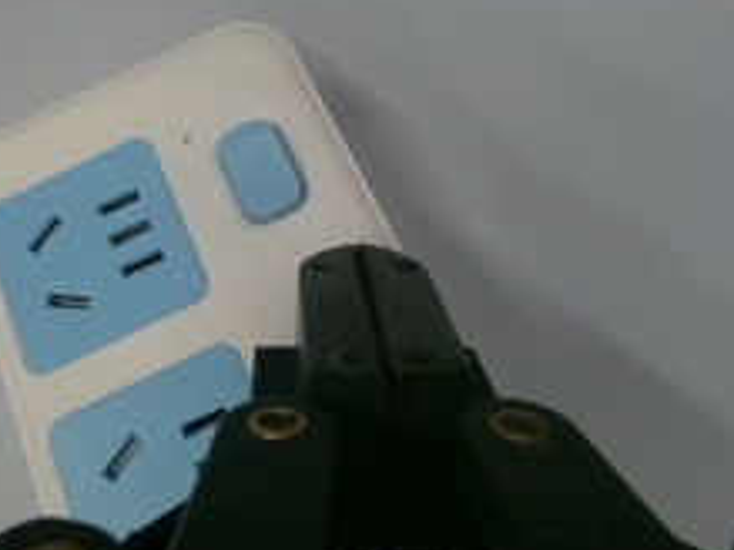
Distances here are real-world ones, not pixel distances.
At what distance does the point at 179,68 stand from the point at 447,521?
9.4 centimetres

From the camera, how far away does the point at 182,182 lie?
124mm

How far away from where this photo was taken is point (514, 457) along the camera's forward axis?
0.223 feet

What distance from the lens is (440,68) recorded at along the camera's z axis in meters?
0.160

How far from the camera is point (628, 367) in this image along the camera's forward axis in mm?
142

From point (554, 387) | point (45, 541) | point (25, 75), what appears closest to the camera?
point (45, 541)

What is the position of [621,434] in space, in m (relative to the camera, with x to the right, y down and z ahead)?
(0.045, 0.029, 0.139)

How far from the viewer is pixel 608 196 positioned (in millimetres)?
151

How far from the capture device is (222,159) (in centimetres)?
12.4

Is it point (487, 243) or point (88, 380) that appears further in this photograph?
point (487, 243)

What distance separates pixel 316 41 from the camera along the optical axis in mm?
163

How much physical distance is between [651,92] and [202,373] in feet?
0.355

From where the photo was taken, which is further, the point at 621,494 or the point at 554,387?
the point at 554,387

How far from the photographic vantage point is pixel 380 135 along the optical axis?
0.157 meters

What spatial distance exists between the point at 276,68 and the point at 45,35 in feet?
0.247

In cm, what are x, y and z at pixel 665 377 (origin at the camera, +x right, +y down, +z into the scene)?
(5.4, 1.9, 14.1)

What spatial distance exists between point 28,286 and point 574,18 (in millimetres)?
125
